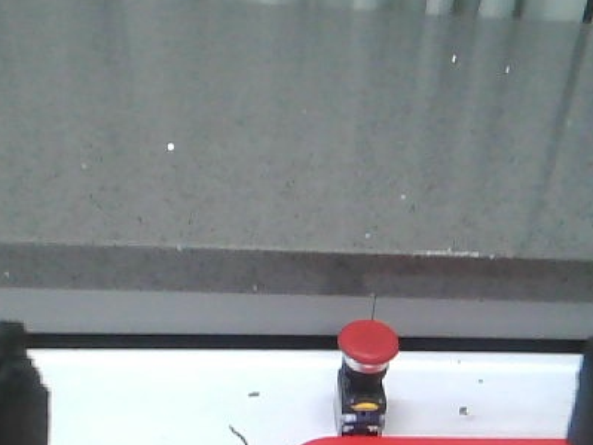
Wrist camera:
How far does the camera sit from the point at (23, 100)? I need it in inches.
27.2 inches

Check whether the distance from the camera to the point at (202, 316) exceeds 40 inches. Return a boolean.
False

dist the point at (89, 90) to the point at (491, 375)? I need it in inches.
18.2 inches

